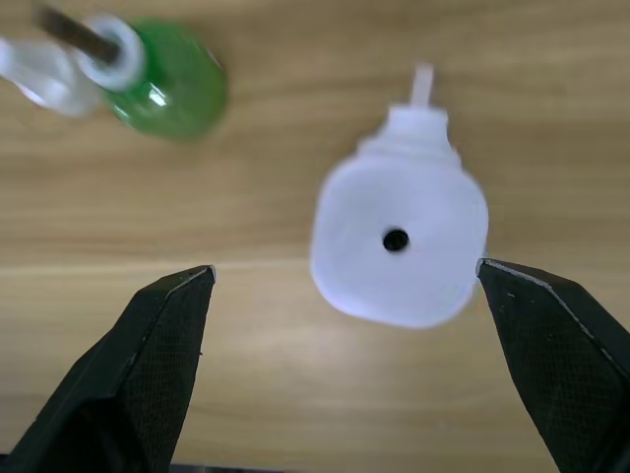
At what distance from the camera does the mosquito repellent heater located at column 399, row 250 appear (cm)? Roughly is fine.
13 centimetres

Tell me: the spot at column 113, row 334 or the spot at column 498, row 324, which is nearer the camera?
the spot at column 113, row 334

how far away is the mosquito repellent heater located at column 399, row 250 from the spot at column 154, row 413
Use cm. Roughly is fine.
9 centimetres

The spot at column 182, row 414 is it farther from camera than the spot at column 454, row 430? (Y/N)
N

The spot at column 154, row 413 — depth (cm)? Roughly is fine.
7 centimetres

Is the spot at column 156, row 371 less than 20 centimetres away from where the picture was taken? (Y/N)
Y

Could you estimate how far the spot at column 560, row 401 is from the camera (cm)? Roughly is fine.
7 centimetres

